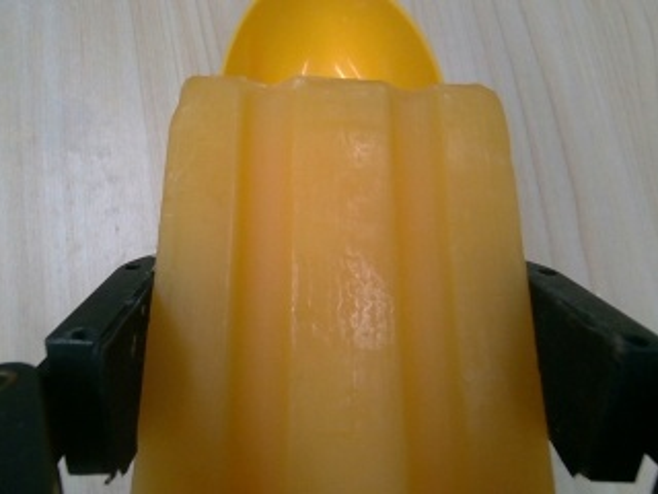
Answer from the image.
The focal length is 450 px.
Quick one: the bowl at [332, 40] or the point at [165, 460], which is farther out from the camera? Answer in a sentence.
Between the point at [165, 460] and the bowl at [332, 40], the object deeper in the scene is the bowl at [332, 40].

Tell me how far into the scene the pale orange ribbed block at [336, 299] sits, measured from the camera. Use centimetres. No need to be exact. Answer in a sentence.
The pale orange ribbed block at [336, 299] is at a depth of 8 centimeters.

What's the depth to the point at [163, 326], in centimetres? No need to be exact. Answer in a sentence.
From the viewpoint of this photo, the point at [163, 326] is 7 centimeters away.

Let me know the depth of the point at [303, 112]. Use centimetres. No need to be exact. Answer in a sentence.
The scene depth at the point at [303, 112] is 8 centimeters.

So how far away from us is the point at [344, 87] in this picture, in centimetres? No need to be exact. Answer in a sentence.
The point at [344, 87] appears at a camera distance of 9 centimeters.

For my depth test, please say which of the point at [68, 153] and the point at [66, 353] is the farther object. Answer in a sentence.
From the camera's viewpoint, the farther of the point at [68, 153] and the point at [66, 353] is the point at [68, 153].

